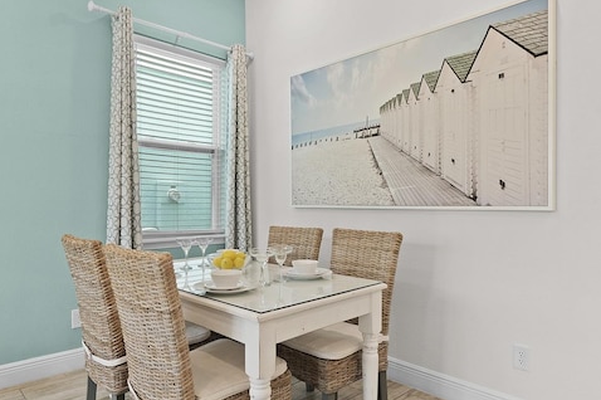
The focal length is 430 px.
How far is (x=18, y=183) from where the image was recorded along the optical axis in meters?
2.63

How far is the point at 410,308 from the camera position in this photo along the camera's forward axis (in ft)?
8.52

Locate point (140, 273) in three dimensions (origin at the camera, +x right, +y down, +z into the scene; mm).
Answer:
(-531, 244, 1432)

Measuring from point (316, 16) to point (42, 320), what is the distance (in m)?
2.78

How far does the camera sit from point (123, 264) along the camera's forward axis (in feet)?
4.90

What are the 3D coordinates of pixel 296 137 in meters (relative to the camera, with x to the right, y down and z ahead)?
(-0.03, -0.48, 3.31)

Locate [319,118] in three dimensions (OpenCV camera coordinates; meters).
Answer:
(0.14, -0.59, 3.13)

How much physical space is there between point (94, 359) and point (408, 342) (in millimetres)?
1723

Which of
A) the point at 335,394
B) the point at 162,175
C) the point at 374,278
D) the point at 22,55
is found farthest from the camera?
the point at 162,175

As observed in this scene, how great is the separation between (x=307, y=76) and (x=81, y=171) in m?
1.71

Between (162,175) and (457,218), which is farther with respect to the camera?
(162,175)

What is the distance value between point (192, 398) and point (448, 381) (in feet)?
5.16

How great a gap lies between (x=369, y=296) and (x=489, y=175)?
930 millimetres

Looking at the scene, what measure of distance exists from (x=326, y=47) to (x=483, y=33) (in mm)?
1192

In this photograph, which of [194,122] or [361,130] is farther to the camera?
[194,122]

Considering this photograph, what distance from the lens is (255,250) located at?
204 cm

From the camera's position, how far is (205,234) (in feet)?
11.5

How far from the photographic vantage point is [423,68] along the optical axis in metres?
2.51

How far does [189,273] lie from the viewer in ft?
7.30

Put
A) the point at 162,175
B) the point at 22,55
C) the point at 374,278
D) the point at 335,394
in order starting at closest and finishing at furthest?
the point at 335,394 → the point at 374,278 → the point at 22,55 → the point at 162,175

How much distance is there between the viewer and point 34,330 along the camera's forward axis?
2703 millimetres

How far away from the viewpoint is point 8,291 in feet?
8.56

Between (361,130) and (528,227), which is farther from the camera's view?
(361,130)
